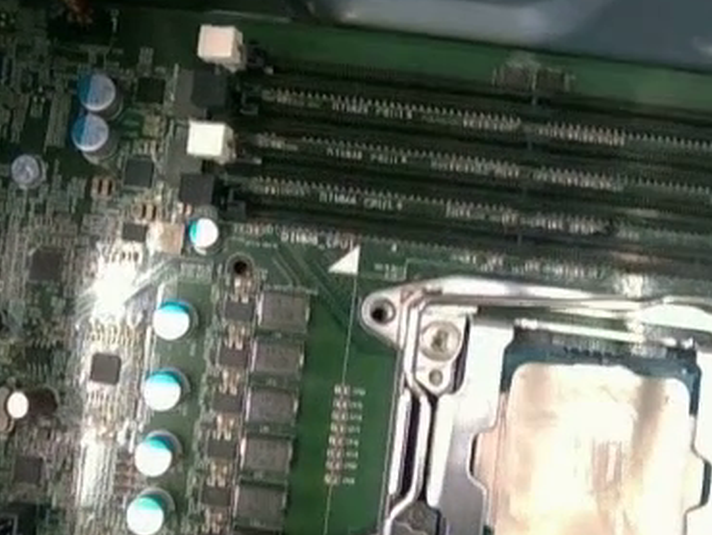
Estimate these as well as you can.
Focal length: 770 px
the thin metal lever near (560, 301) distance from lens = 17.0 centimeters.
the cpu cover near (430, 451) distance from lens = 16.3 centimeters.
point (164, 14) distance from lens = 17.1 centimeters.
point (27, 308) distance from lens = 16.4 centimeters.
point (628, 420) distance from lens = 16.4 centimeters.
